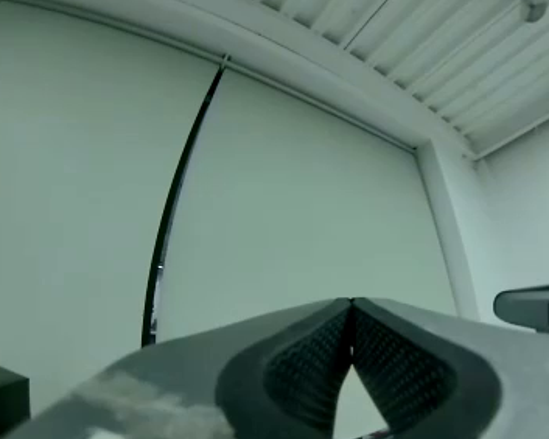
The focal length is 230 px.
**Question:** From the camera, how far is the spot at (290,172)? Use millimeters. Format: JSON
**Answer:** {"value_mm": 1261}

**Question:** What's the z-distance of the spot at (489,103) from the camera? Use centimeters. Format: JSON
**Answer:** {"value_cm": 142.0}

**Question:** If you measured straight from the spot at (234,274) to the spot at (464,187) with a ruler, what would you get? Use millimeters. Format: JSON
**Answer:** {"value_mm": 1981}

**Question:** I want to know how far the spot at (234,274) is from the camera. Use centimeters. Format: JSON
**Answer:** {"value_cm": 101.6}

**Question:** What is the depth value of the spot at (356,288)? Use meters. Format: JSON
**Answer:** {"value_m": 1.173}

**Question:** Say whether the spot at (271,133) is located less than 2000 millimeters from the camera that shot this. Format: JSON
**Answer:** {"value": true}

